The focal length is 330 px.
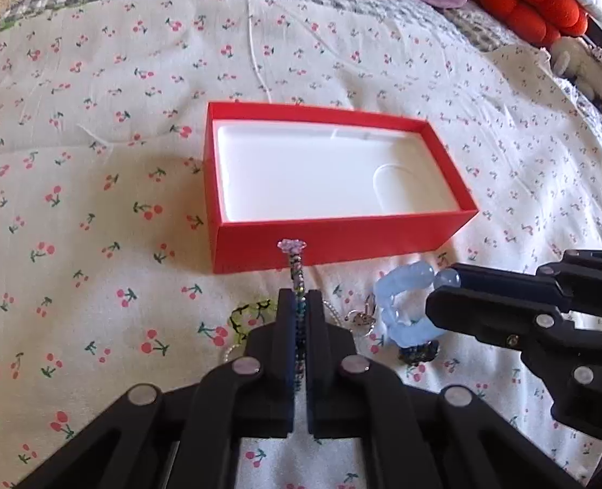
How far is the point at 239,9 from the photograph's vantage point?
28.8 centimetres

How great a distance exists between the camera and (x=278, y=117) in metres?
0.214

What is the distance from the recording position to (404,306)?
222 mm

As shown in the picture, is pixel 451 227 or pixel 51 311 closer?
pixel 51 311

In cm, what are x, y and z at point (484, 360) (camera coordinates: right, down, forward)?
(13.9, 9.1, 21.6)

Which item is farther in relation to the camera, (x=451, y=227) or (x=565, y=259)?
(x=451, y=227)

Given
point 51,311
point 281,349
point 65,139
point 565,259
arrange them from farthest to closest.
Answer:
point 65,139 → point 51,311 → point 565,259 → point 281,349

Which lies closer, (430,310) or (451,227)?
(430,310)

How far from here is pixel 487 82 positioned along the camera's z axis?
1.397ft

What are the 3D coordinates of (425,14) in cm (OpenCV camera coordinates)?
(22.2, -39.7, 45.3)

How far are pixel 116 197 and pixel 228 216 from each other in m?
0.083

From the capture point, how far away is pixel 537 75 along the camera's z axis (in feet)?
1.393

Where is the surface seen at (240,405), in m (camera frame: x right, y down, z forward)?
(-0.014, 0.039, 0.072)

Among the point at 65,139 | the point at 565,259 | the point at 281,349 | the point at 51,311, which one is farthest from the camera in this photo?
the point at 65,139

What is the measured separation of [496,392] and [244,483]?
0.185 metres

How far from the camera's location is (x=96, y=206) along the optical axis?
188 millimetres

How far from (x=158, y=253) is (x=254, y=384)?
0.448 ft

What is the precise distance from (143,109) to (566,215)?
49.0 centimetres

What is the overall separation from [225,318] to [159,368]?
0.049 m

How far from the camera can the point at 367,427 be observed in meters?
0.066

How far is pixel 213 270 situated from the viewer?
0.197m

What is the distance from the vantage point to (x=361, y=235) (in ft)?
0.649

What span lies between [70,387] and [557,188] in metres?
0.533
